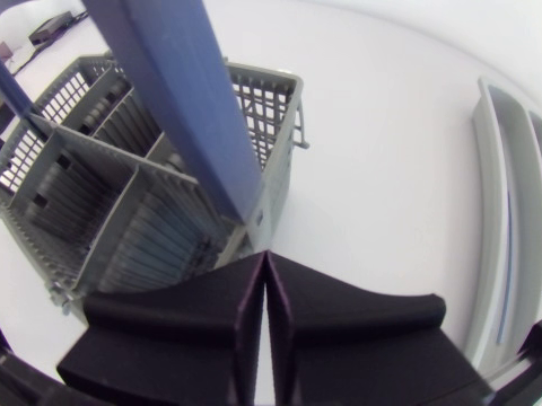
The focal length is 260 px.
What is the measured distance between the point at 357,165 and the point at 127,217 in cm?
20.1

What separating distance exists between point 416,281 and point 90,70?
348 millimetres

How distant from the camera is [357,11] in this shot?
0.38 meters

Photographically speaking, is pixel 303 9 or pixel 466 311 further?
pixel 303 9

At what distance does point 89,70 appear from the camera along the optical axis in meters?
0.17

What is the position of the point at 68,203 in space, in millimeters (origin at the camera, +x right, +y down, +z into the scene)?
(-156, 3, 153)

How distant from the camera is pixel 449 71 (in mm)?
303

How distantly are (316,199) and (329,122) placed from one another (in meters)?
0.09

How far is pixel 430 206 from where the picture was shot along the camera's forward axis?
8.41 inches

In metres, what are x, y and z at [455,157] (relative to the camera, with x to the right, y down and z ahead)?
(0.212, -0.049, 0.236)

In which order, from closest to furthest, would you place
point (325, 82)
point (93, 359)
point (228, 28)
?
point (93, 359)
point (325, 82)
point (228, 28)

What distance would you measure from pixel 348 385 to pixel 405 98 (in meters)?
0.33

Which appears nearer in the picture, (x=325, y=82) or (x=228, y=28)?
(x=325, y=82)

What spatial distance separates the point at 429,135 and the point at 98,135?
322 mm

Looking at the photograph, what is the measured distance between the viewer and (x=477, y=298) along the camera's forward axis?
0.17 meters

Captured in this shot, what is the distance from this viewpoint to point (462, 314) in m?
0.17

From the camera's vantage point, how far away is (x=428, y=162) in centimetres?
23.3

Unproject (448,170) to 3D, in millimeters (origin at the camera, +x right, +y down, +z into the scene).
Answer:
(193, -32, 229)

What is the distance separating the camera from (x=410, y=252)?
0.649ft

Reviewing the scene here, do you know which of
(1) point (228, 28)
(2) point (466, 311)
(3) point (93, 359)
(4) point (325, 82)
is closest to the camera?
(3) point (93, 359)

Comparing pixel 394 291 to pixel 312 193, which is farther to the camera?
pixel 312 193

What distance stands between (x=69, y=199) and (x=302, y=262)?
0.19m

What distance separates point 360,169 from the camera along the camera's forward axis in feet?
0.77
